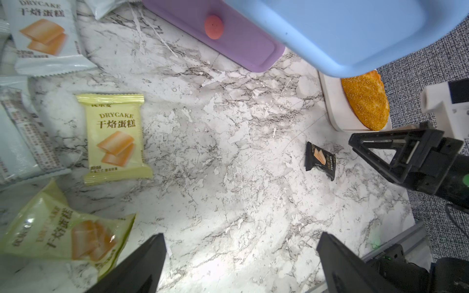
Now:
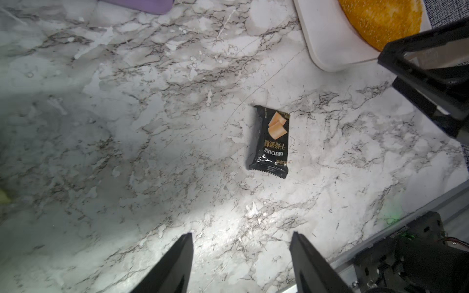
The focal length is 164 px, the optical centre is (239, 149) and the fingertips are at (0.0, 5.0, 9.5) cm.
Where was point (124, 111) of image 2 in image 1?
[226, 129]
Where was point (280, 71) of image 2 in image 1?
[313, 124]
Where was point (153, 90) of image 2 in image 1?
[243, 119]
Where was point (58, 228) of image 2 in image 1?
[175, 207]
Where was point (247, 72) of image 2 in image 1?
[296, 120]
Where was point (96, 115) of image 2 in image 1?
[209, 127]
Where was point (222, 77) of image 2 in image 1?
[282, 120]
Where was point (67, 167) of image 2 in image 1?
[187, 160]
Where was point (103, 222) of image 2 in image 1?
[204, 208]
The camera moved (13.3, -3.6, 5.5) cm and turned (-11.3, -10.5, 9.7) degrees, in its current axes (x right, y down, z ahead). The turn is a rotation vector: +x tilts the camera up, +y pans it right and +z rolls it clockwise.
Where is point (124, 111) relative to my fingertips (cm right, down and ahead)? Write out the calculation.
In image 1: (226, 129)
Lens distortion: small
Corrected for the turn = (226, 129) rotated by (11.3, 10.5, -9.7) degrees = (250, 95)
Disparity in x = 250 - 124 = 126 px
Pixels from centre = 250 - 239 = 11 px
Depth = (focal length * move right - pixels from centre * move ahead) / disparity = (164 * 13.3 - 11 * 5.5) / 126 = (2181.2 - 60.5) / 126 = 2120.7 / 126 = 16.8 cm
Right of the camera ≈ -11.8 cm
Down from the camera ≈ -3.6 cm
Offset = (right, down, depth) - fingertips = (-11.8, -3.6, 16.8) - (0.0, 5.0, 9.5) = (-11.8, -8.6, 7.3) cm
If I closed now, would that point be between the fingertips? no
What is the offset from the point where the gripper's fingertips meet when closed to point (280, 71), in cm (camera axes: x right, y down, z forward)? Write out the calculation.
In image 1: (313, 124)
Lens distortion: small
Corrected for the turn = (313, 124) rotated by (11.3, 10.5, -9.7) degrees = (350, 67)
Disparity in x = 350 - 280 = 70 px
Pixels from centre = 350 - 239 = 111 px
Depth = (focal length * move right - pixels from centre * move ahead) / disparity = (164 * 13.3 - 111 * 5.5) / 70 = (2181.2 - 610.5) / 70 = 1570.7 / 70 = 22.4 cm
Right of the camera ≈ 5.6 cm
Down from the camera ≈ -10.0 cm
Offset = (right, down, depth) - fingertips = (5.6, -10.0, 22.4) - (0.0, 5.0, 9.5) = (5.6, -15.0, 12.9) cm
If I closed now, would that point be between the fingertips? no
